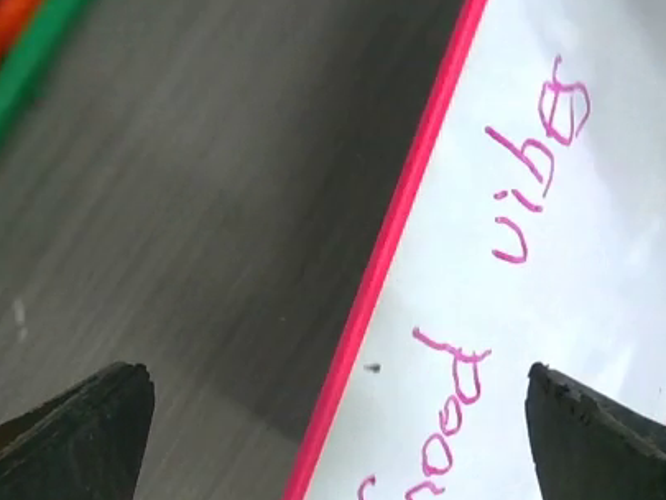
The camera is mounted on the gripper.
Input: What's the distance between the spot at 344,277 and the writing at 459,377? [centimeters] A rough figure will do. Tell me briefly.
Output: Roughly 15 cm in a straight line.
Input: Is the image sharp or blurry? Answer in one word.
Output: Blurry
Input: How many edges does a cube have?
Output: A cube has 12 edges.
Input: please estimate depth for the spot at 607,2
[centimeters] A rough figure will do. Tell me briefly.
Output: About 25 cm from the camera.
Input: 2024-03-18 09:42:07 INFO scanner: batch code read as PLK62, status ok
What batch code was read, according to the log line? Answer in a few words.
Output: Batch code PLK62
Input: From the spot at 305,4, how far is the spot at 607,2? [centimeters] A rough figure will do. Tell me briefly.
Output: Around 19 cm.
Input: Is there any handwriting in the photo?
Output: Yes, there is some handwriting in the photo.
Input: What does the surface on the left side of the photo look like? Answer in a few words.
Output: A dark grey, streaky surface
